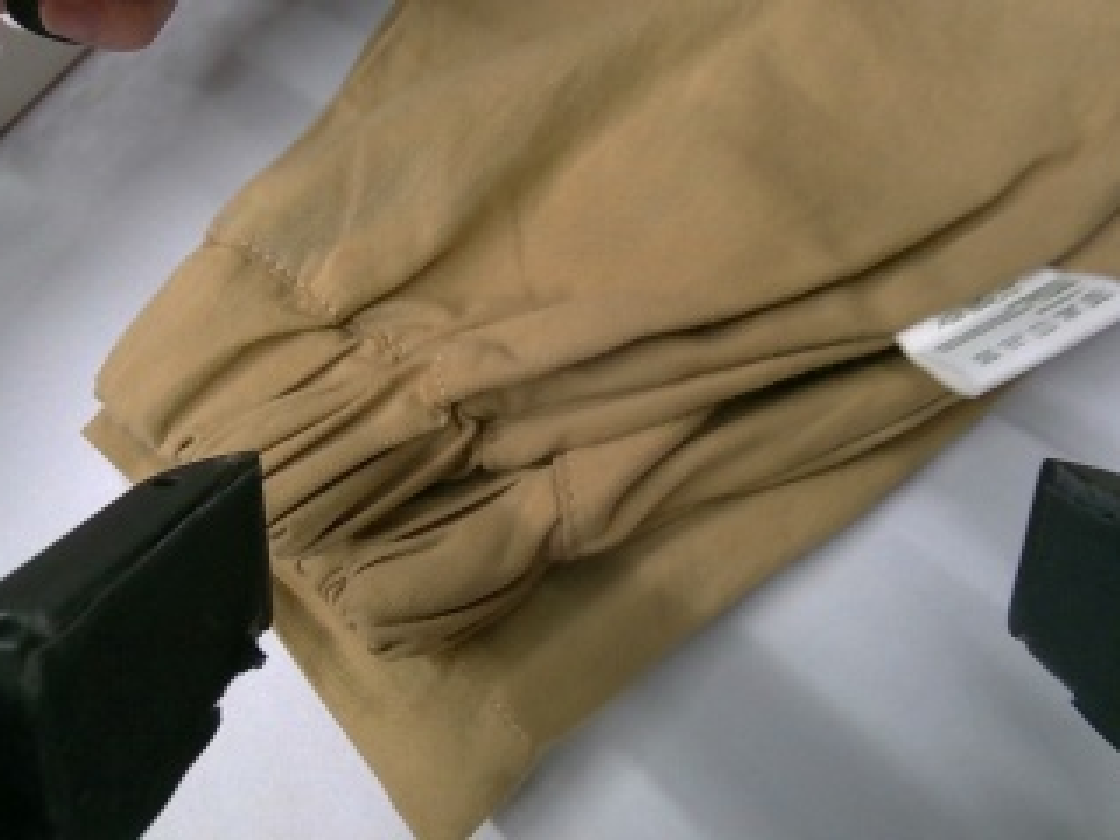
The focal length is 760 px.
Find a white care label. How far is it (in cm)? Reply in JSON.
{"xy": [1020, 327], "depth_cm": 10.3}
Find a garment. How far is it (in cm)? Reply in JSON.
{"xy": [659, 316], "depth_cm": 11.2}
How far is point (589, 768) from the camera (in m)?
0.12
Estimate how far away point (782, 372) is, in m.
0.11
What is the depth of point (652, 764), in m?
0.12
